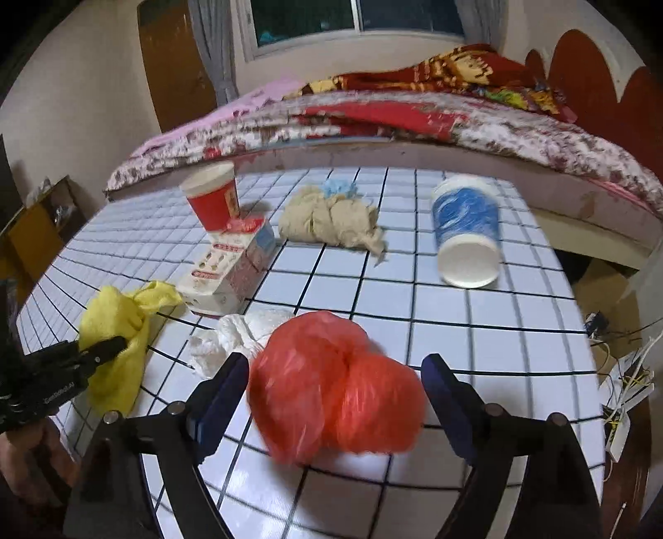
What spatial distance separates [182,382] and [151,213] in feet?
1.43

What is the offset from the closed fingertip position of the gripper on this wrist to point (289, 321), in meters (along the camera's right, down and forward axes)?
(-0.025, -0.017, 0.005)

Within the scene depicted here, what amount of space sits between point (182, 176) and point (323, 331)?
2.103 feet

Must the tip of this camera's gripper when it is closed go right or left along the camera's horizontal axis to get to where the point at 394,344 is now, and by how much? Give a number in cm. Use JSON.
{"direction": "right", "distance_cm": 4.1}

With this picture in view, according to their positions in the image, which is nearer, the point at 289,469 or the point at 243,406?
the point at 289,469

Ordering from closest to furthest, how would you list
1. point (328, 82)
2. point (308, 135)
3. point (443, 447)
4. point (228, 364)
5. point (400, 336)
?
point (228, 364) < point (443, 447) < point (400, 336) < point (308, 135) < point (328, 82)

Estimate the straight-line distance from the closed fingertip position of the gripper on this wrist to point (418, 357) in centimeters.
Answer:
6.6

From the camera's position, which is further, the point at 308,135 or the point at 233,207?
the point at 308,135

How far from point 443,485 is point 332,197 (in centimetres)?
25.6

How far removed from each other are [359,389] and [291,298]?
0.13 m

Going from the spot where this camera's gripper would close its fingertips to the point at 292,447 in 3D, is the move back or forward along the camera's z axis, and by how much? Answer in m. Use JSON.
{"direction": "back", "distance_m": 0.036}

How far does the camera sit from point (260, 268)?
244mm

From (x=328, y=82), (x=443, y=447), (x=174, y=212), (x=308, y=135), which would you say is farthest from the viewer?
(x=328, y=82)

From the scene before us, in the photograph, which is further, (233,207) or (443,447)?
(233,207)

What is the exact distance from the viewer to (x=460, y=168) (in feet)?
1.27

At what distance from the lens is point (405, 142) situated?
1.293 feet

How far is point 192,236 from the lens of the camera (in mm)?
322

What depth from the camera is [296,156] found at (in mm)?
458

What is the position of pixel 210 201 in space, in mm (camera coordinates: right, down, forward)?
(-147, -100, 267)

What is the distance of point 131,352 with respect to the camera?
16.6 cm

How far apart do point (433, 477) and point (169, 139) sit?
1002mm

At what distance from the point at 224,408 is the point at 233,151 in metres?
0.55

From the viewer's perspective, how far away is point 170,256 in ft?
0.98

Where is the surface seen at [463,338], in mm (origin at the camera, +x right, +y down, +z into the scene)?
(94, 38, 164)

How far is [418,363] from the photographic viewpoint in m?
0.16

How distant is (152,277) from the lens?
27.2cm

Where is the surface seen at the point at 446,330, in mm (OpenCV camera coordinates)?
(83, 33, 172)
